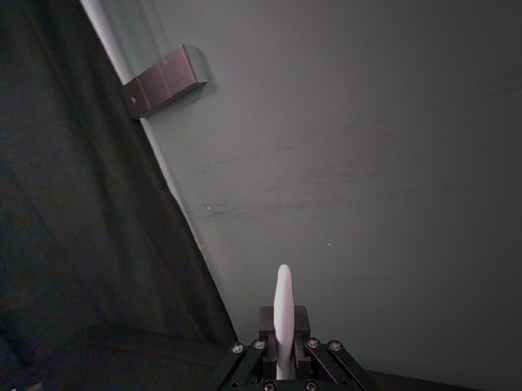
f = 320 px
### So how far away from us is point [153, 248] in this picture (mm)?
Estimated at 926 mm.

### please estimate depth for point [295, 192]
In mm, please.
Somewhere near 734 mm.

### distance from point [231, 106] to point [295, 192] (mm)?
Approximately 248 mm.

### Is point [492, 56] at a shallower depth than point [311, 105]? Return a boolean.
True

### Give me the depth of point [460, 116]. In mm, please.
About 523 mm.

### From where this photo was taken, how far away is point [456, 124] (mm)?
Around 530 mm.

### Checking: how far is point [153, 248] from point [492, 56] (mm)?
Around 874 mm.

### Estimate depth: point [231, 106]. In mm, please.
Point [231, 106] sits about 740 mm away.

